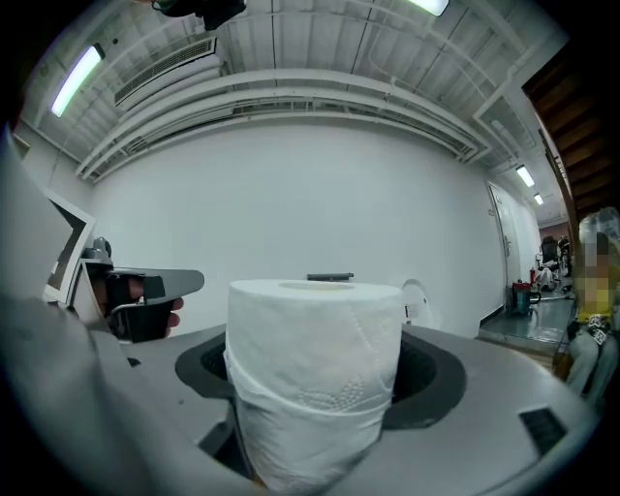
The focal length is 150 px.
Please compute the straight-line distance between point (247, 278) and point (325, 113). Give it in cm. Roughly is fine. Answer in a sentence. Point (247, 278) and point (325, 113) are 158 cm apart.
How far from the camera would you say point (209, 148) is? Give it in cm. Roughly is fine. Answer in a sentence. Measured from the camera, point (209, 148) is 108 cm away.
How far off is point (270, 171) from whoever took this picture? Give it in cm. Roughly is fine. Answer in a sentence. The distance between the lens and point (270, 171) is 108 cm.
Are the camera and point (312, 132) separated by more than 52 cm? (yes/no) Yes.
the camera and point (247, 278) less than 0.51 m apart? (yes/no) No.
